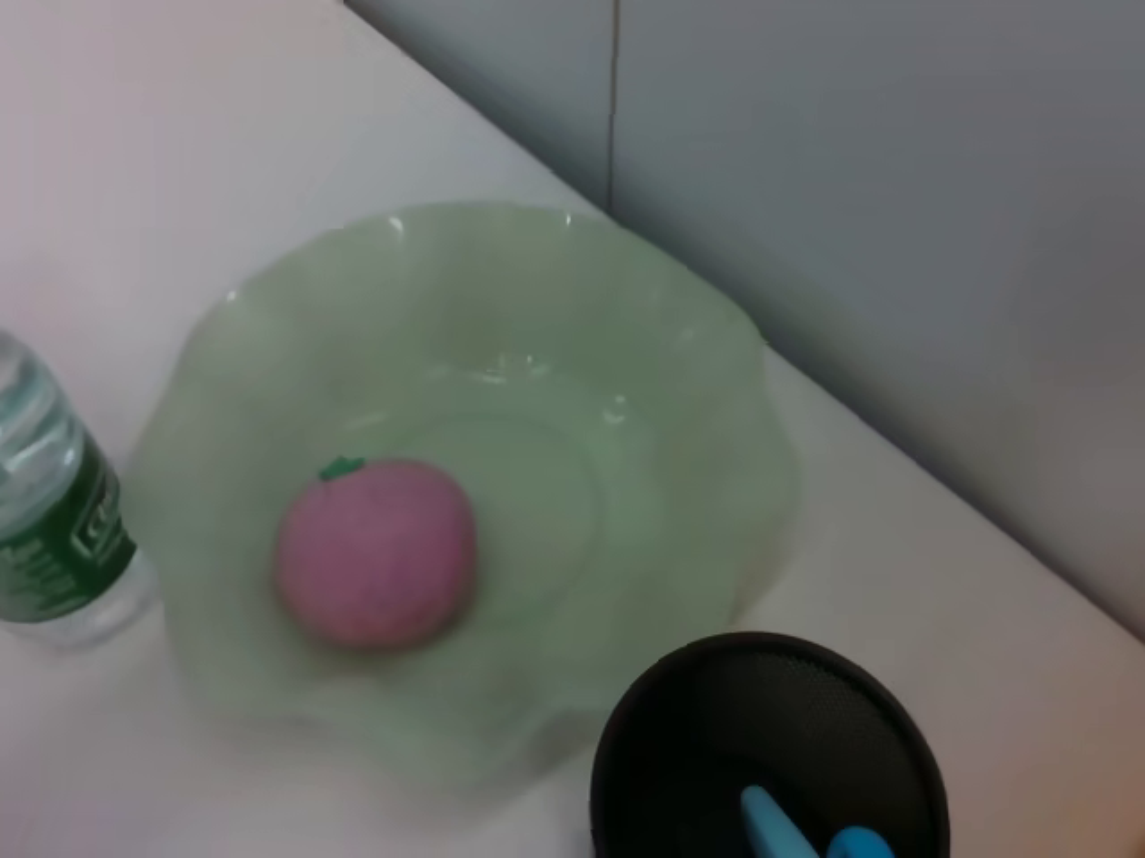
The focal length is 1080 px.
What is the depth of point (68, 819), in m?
0.344
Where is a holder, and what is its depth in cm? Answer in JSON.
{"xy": [771, 749], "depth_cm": 28.7}
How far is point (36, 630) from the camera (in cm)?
35.4
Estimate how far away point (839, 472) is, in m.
0.420
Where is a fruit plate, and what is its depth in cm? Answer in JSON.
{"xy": [680, 392], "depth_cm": 40.2}
